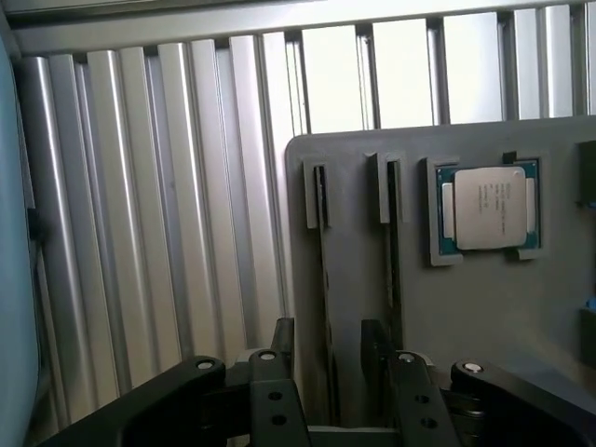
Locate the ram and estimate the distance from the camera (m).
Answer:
[324,279], 0.201 m

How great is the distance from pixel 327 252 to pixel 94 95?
16.1cm

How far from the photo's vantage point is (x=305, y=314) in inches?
8.34

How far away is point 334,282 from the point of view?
208mm

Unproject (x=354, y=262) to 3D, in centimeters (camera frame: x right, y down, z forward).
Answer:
(3.2, 1.9, 20.6)

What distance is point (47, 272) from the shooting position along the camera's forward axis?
215 mm

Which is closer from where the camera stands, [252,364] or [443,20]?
[252,364]

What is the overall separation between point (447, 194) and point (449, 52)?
3.28 inches

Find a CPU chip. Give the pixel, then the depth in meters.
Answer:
[488,209], 0.189 meters

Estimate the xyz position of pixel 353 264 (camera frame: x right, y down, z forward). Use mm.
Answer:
(32, 21, 206)

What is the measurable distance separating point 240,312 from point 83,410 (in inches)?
4.49

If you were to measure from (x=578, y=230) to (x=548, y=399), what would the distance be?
160 mm

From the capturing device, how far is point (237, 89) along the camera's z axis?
209 mm

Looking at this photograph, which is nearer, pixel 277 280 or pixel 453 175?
pixel 453 175

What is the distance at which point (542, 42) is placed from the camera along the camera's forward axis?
206 millimetres

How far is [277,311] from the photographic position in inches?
8.49

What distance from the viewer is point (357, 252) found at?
206mm

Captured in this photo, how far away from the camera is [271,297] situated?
215mm

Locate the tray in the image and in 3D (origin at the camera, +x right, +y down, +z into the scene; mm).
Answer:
(354, 185), at (32, -23, 203)
